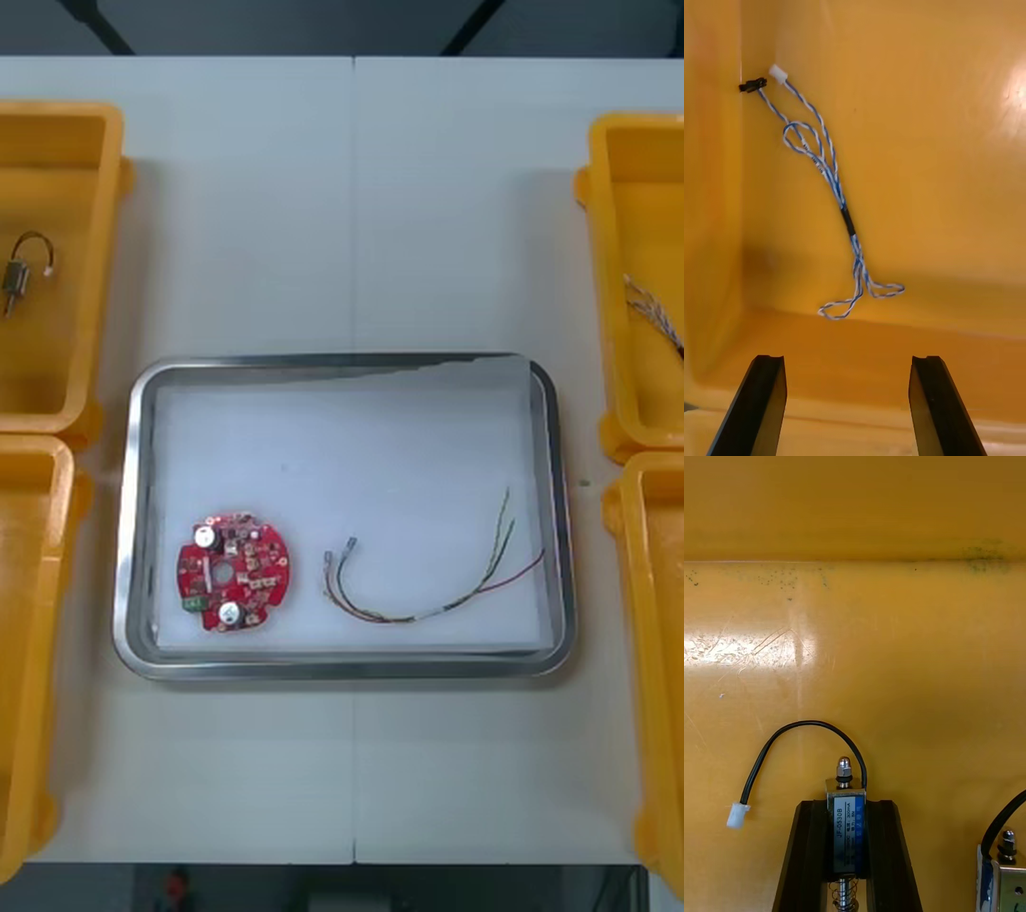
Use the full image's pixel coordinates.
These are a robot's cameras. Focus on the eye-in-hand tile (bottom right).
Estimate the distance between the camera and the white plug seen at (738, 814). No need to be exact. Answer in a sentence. Relative to the camera, the white plug seen at (738, 814) sits at a depth of 11 cm.
